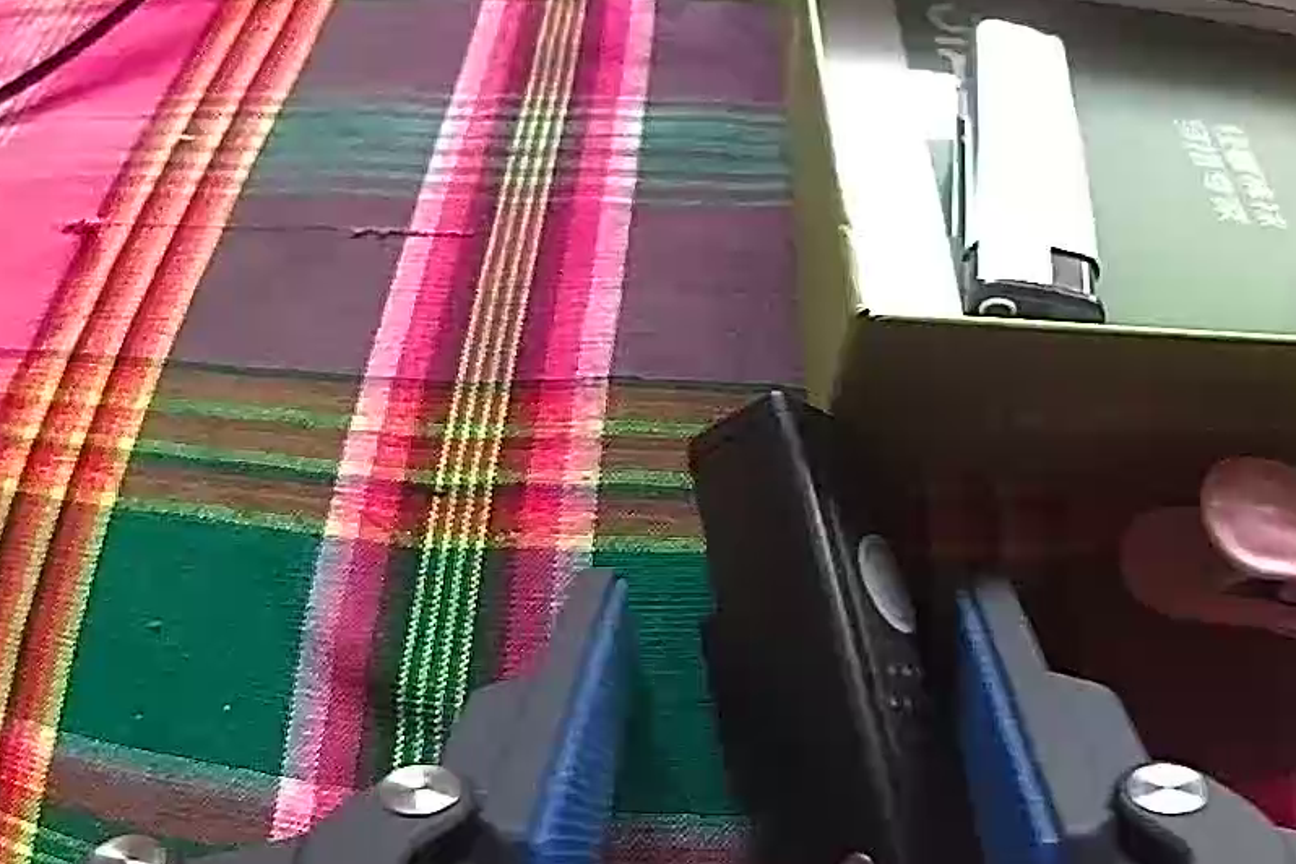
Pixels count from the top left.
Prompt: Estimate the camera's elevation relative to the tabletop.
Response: 12.6 cm

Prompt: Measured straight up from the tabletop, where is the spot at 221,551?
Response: 0.0 cm

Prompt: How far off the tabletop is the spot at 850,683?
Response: 2.6 cm

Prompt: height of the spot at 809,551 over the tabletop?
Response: 2.6 cm

